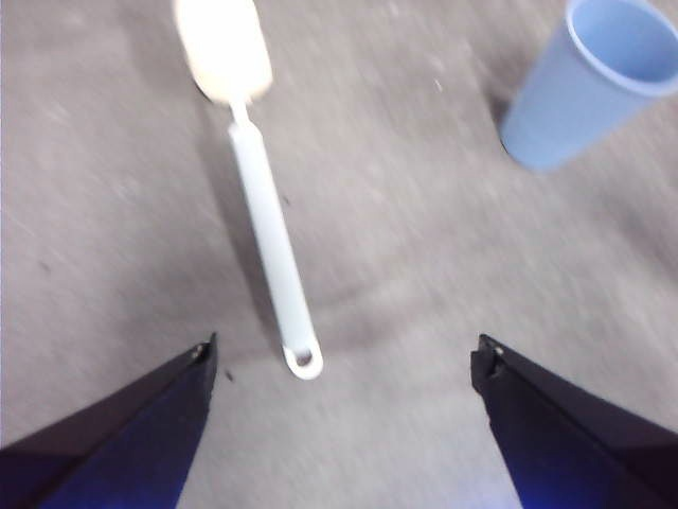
Guess how far the brush @ (266, 203) is from the lens.
0.297 m
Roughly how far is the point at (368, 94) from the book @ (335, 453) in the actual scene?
book not visible
